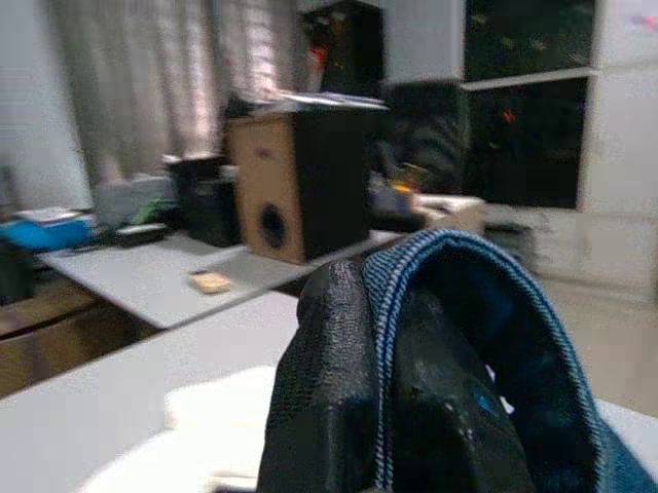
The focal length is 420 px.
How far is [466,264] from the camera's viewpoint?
79 mm

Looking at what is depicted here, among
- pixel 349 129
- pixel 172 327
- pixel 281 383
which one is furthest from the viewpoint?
pixel 349 129

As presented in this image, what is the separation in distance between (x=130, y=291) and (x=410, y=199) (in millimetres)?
776

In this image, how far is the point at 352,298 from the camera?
7.1 cm

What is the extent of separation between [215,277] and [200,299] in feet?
0.215

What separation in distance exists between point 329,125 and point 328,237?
25.0 cm

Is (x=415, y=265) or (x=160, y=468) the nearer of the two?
(x=415, y=265)

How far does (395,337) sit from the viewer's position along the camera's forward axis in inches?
2.60

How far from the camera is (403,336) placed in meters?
0.066

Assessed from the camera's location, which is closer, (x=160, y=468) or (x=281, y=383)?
(x=281, y=383)

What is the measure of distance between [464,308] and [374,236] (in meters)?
1.014

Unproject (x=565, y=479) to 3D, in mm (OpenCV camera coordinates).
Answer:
(43, 41, 76)

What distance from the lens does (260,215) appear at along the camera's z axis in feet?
3.254

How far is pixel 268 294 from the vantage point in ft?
2.653

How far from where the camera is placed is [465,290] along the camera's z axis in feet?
0.273

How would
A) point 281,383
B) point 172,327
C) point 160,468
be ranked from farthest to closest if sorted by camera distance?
point 172,327 → point 160,468 → point 281,383

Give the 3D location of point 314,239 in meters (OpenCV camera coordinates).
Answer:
(-0.032, -0.031, 0.940)

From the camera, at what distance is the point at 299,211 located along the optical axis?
2.946 feet

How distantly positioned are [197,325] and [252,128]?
460 millimetres

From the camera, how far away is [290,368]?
0.065 m

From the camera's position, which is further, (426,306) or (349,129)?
(349,129)

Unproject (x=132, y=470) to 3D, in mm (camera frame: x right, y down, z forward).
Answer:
(-176, 194, 377)

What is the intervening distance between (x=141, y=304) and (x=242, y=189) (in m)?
0.364
